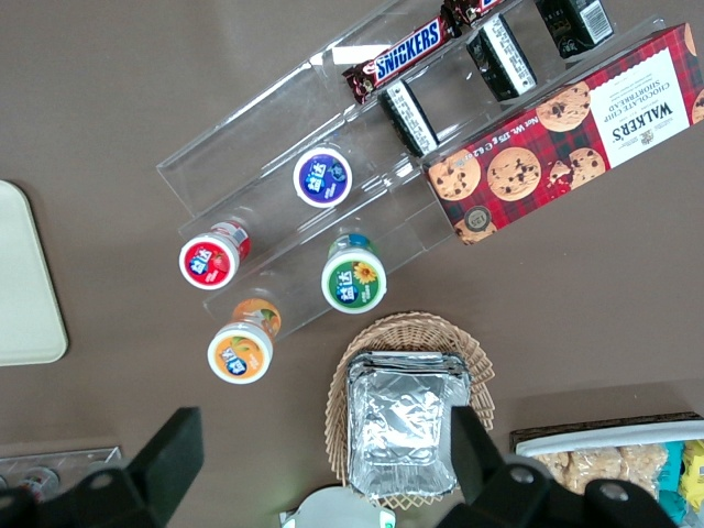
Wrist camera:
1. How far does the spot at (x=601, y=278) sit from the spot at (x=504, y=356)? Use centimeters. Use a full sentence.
The distance separating the spot at (x=504, y=356) and the spot at (x=601, y=278) is roughly 17.4 cm.
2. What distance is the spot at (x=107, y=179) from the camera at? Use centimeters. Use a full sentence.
The spot at (x=107, y=179) lies at roughly 55.6 cm from the camera.
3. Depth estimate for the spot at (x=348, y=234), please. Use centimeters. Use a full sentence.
The z-distance from the camera to the spot at (x=348, y=234) is 47.1 cm.
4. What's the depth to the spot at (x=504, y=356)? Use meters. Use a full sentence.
Relative to the camera, the spot at (x=504, y=356) sits at a depth of 0.648 m.
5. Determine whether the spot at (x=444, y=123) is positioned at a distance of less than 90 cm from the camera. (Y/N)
Y
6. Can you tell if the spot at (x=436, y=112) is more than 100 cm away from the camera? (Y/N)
N
